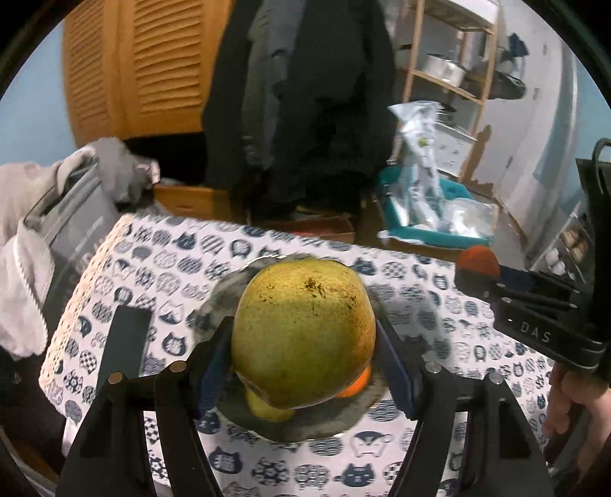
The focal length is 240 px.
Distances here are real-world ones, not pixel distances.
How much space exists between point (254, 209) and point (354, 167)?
42.7 centimetres

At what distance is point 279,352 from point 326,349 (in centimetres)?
1.7

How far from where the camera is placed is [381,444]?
202 mm

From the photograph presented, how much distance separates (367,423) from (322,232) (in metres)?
0.605

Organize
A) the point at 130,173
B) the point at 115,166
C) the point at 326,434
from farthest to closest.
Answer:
1. the point at 130,173
2. the point at 115,166
3. the point at 326,434

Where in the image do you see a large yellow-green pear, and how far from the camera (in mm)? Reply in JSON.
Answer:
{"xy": [304, 333], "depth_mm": 82}

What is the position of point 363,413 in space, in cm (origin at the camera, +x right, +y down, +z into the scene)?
(6.3, 16.3, 20.2)

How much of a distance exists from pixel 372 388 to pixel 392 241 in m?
0.372

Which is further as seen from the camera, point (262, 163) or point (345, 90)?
point (262, 163)

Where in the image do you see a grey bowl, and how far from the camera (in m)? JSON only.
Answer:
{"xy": [229, 291], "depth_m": 0.333}

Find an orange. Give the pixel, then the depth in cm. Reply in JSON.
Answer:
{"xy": [479, 258], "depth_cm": 15.2}

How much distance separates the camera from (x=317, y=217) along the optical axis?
81.2 centimetres

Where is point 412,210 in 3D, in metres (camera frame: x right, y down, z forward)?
(0.287, -0.125, 0.563)

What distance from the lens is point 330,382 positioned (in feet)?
0.271

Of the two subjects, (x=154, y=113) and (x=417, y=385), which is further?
(x=154, y=113)

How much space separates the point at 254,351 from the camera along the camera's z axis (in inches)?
3.20

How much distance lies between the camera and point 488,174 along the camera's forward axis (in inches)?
53.20

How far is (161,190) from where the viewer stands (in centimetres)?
72.4

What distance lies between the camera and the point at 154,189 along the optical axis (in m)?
0.719

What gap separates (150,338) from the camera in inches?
10.66
